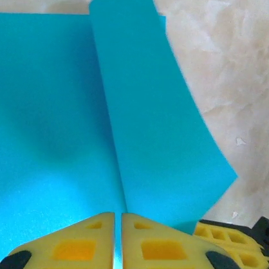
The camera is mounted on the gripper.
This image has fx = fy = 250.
Q: 10 inches: is the spot at (191, 69) farther than that from the camera? Yes or no?
A: No
Q: 2 inches: is the plane at (43, 105) farther than that from the camera? Yes or no?
A: Yes
Q: 2 inches: is the spot at (8, 12) farther than that from the camera? Yes or no?
A: Yes
Q: 1 inch: is the spot at (16, 43) farther than that from the camera? Yes or no?
A: Yes
Q: 3 inches: is the spot at (259, 256) farther than that from the camera? Yes or no?
A: Yes
Q: 3 inches: is the spot at (219, 40) farther than that from the camera? Yes or no?
A: Yes
Q: How much distance lies between the plane at (43, 105) and the spot at (191, 69), point to point? Measure in inches. A rough figure will do. Don't use digits.
A: Four inches
Q: what depth is the spot at (237, 93) at
Measure in inches. A rough figure will do. Don't use digits.
A: Seven inches
